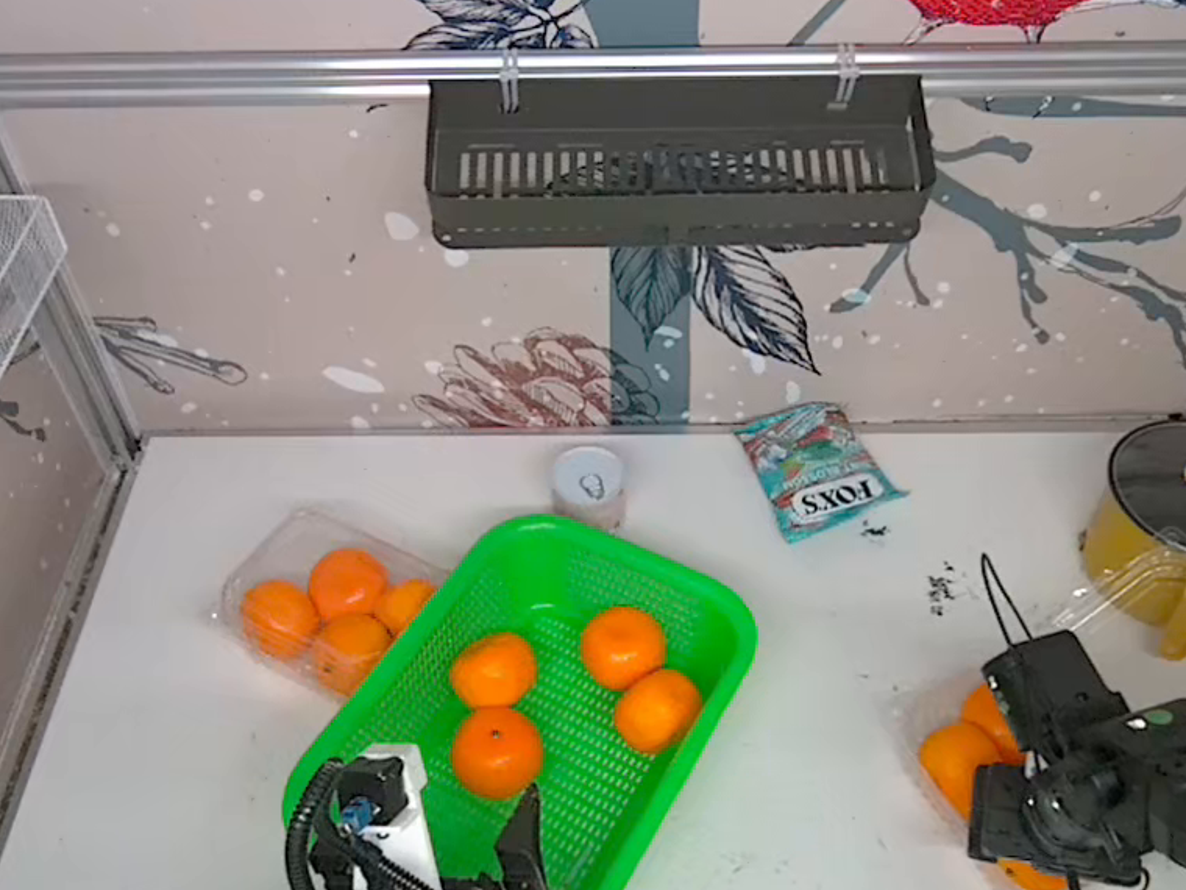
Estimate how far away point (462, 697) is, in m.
0.975
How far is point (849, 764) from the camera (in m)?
0.972
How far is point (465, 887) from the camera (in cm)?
64.1
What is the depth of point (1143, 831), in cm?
61.1
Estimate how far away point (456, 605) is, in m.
0.989
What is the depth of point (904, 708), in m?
0.948
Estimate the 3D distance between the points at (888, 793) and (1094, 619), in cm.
23.7
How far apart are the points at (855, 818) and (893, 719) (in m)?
0.090
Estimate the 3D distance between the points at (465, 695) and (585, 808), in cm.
14.0
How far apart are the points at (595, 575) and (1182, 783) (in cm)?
55.0
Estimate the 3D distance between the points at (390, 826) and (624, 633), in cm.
41.3
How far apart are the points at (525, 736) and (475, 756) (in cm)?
4.5
